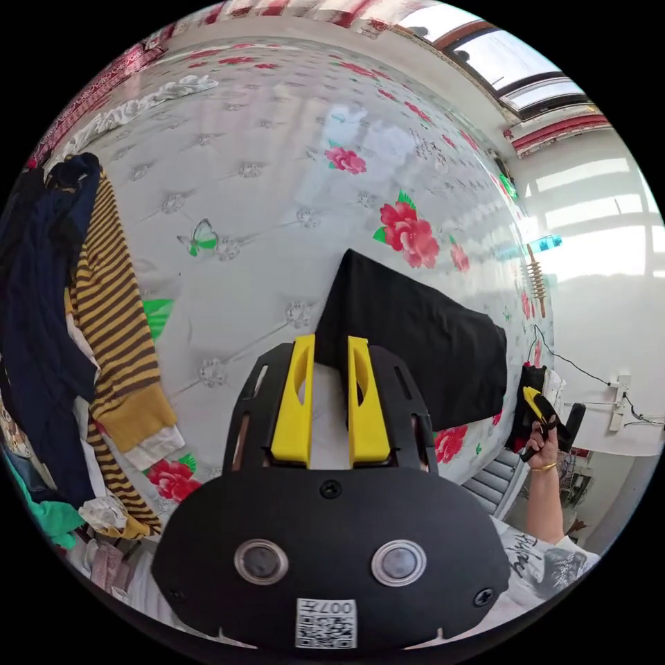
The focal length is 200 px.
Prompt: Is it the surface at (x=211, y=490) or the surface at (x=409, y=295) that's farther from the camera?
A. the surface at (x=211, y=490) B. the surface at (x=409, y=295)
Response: B

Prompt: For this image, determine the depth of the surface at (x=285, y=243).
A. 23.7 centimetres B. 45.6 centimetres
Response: A

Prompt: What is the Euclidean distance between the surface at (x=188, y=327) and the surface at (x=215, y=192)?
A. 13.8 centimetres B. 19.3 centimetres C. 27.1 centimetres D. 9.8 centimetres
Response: B

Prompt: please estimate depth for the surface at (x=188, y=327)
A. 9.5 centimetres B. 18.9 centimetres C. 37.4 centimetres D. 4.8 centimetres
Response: B

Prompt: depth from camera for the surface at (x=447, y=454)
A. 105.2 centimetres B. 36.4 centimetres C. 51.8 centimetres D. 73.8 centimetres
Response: B

